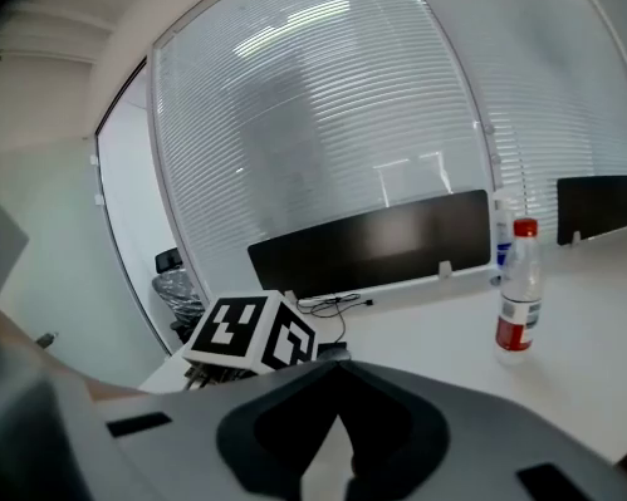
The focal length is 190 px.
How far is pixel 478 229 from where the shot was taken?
435 mm

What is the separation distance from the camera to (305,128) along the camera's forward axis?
0.569m

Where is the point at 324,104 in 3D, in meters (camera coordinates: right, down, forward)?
(0.026, -0.466, 0.532)

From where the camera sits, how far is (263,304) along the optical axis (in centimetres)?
14.0

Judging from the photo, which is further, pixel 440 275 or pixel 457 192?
pixel 440 275

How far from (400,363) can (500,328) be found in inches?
7.20

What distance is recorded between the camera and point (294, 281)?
0.660 metres

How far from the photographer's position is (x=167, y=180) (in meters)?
0.790

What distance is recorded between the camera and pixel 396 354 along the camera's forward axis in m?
0.313

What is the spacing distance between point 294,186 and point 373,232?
0.303 m

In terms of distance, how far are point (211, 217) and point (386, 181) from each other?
0.688m

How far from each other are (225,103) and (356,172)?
1.940 ft

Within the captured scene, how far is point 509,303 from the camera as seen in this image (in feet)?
0.562

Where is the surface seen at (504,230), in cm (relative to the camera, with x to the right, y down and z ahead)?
(53.3, -7.0, 38.4)

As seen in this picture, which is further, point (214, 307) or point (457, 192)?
point (457, 192)

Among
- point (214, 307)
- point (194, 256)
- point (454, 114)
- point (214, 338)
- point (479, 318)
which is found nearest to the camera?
point (214, 338)

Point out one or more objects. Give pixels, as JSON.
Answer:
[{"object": "red cap", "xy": [525, 227]}]

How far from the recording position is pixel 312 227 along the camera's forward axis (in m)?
0.585
